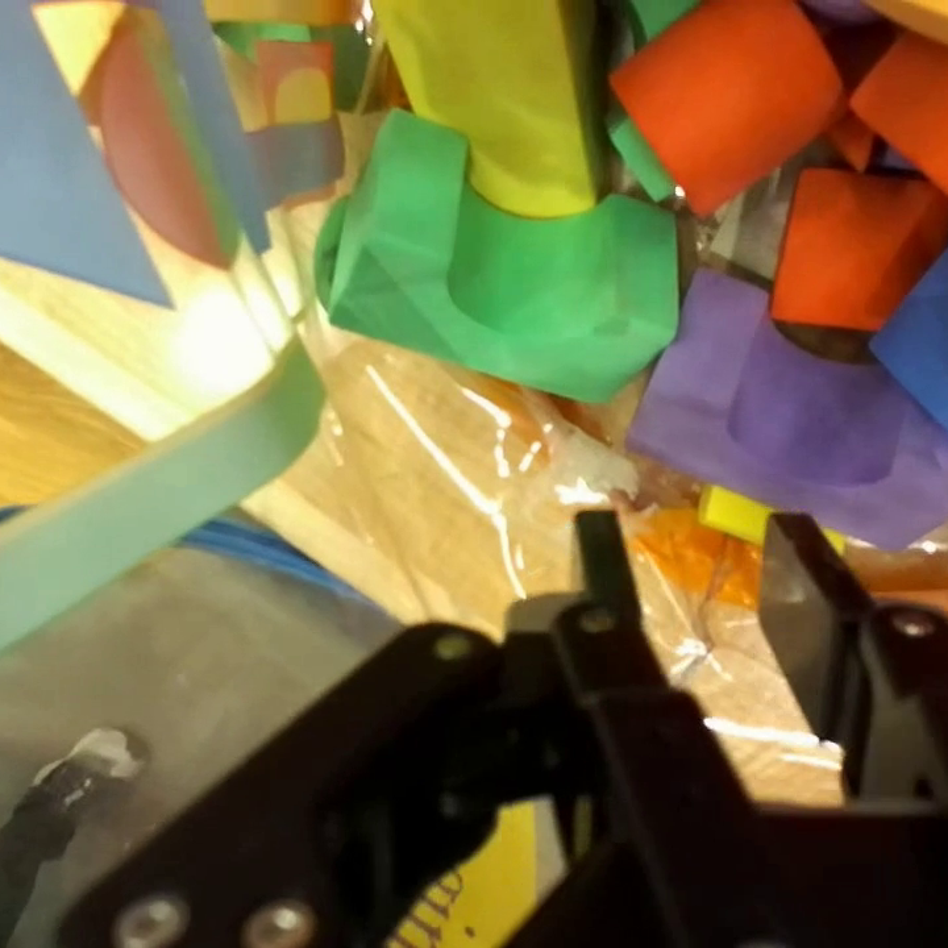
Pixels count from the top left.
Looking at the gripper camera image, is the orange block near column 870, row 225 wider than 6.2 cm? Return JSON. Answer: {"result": false}
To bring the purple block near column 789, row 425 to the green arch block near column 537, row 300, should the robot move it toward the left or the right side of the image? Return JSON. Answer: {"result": "left"}
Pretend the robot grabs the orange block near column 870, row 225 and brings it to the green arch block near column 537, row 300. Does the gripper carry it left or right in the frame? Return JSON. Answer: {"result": "left"}
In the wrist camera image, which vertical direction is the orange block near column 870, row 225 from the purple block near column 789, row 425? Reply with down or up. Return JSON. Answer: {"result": "up"}
